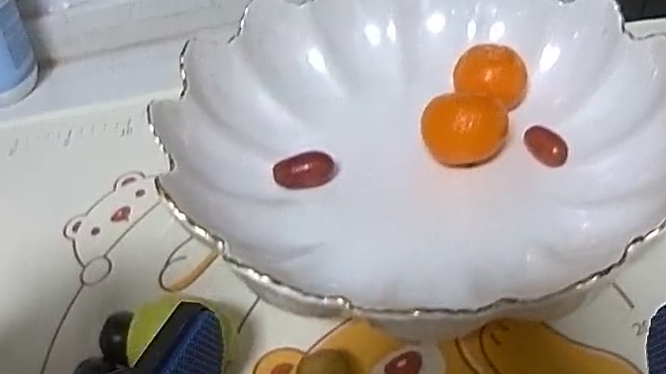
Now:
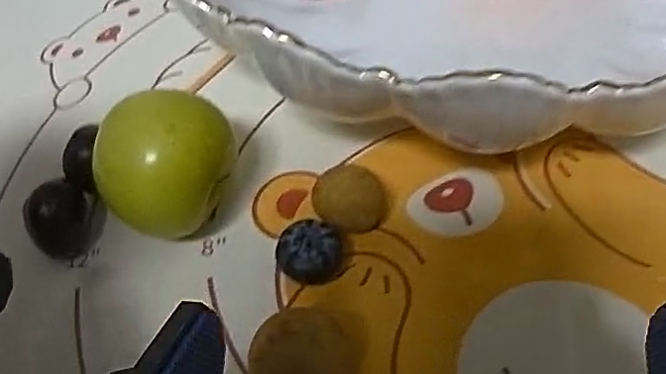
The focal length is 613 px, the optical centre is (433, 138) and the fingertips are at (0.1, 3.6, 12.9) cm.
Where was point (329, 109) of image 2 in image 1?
[305, 312]
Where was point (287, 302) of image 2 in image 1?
out of view
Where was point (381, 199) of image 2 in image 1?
out of view
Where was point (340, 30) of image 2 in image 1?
[314, 220]
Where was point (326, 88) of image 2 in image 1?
[300, 304]
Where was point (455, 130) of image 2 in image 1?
[398, 334]
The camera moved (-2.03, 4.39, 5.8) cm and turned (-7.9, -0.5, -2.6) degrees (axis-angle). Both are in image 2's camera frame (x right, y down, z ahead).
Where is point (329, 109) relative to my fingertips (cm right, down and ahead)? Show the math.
Same point in image 1: (305, 312)
Lens distortion: too large to triangulate
Depth: about 18.8 cm
Right of the camera = (x - centre x) * depth / focal length = (329 - 433) * 18.8 / 613 = -3.2 cm
Down from the camera = (y - centre y) * depth / focal length = (109 - 138) * 18.8 / 613 = -0.9 cm
From the fingertips = (right, down, depth) - fingertips = (-3.2, -0.9, 18.8) - (0.1, 3.6, 12.9) = (-3.3, -4.5, 5.9) cm
Is that point where the fingertips would close? no
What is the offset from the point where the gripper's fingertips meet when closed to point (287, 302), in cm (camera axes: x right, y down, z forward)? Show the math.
Same point in image 1: out of view, so can't triangulate
Depth: about 18.0 cm
Right of the camera: about -4.5 cm
Down from the camera: about 5.0 cm
From the fingertips = (right, down, depth) - fingertips = (-4.5, 5.0, 18.0) - (0.1, 3.6, 12.9) = (-4.6, 1.4, 5.1) cm
Is that point where the fingertips would close? no
